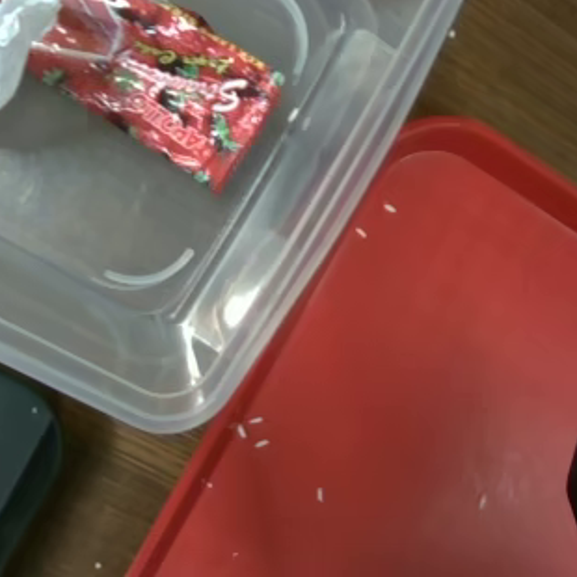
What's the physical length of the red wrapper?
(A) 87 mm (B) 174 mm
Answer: A
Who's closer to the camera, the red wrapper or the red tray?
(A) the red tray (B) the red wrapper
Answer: B
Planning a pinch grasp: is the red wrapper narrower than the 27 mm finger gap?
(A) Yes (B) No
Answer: B
